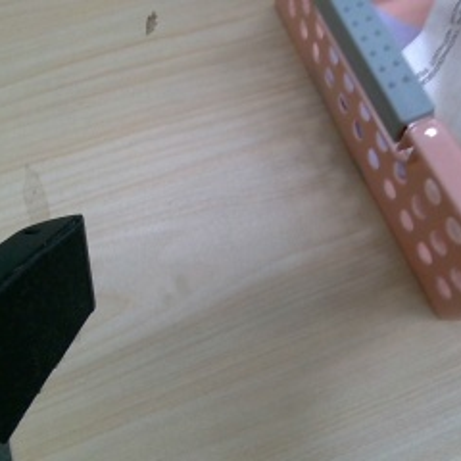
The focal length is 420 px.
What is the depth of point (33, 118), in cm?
21.3
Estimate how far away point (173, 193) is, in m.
0.200
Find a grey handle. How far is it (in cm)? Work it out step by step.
Position in the image: (375, 66)
Edge pixels: (354, 70), (396, 47)
Size in pixels = √((396 - 354)² + (70 - 47)²) = 48 px
Physical size ≈ 1.3 cm
Depth = focal length × physical size / size in pixels = 420 × 1.3 / 48 = 11.4 cm
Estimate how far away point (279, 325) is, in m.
0.181
